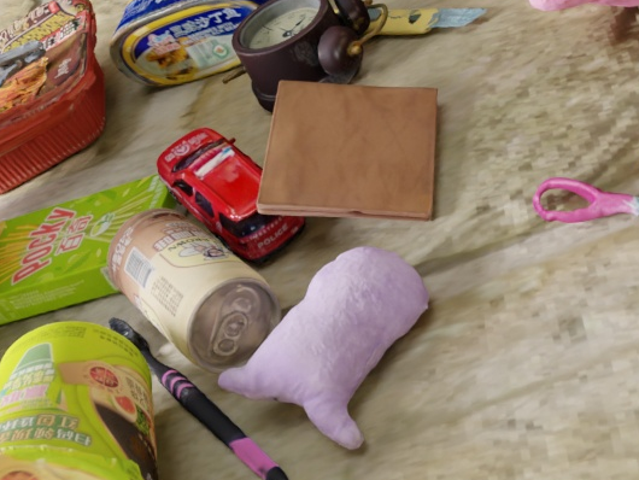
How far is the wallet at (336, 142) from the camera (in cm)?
65.7
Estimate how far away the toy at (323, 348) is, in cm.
55.1
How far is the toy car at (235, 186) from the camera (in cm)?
68.5
